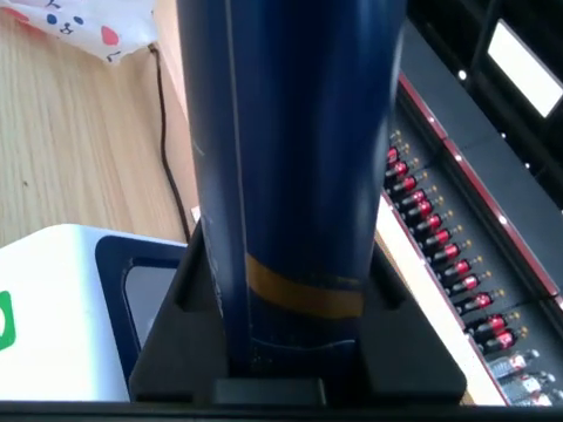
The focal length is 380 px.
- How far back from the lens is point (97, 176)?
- Approximately 27.1 cm.
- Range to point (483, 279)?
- Maybe 196.4 cm.
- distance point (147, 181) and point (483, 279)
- Around 199.7 cm.
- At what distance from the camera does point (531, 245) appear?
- 203.1 cm, roughly.
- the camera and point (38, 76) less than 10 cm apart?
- No
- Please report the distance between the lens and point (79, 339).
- 11.2 cm or so.
